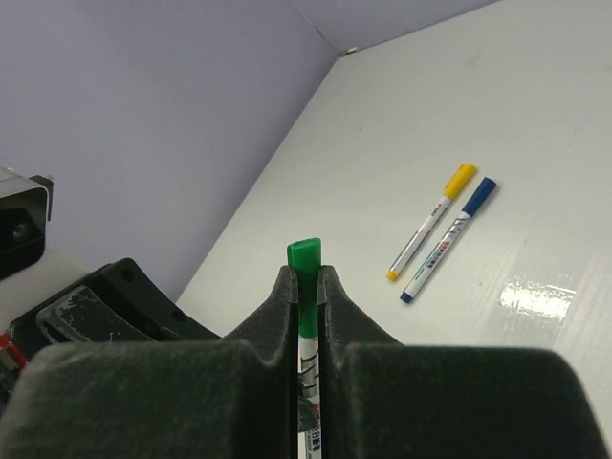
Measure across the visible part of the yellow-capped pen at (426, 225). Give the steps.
True size ≈ 14.0 cm
Edge pixels: (387, 278), (471, 165)
Size in pixels = √((471 - 387)² + (278 - 165)²) = 141 px
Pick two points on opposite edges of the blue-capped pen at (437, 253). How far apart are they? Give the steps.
True size ≈ 13.8 cm
Edge pixels: (403, 301), (491, 179)
Size in pixels = √((491 - 403)² + (301 - 179)²) = 150 px
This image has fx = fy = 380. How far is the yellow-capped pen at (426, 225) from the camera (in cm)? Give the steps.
Distance = focal length · true size / size in pixels = 380 · 14.0 / 141 = 37.7 cm
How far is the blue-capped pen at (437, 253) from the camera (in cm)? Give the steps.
Distance = focal length · true size / size in pixels = 380 · 13.8 / 150 = 35.0 cm
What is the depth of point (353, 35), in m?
0.77
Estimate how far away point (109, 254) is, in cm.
64.0
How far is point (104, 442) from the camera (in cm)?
3.0
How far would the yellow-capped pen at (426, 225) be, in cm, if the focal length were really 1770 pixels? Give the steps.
Distance = focal length · true size / size in pixels = 1770 · 14.0 / 141 = 175.7 cm
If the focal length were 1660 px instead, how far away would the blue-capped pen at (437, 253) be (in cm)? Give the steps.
Distance = focal length · true size / size in pixels = 1660 · 13.8 / 150 = 152.7 cm
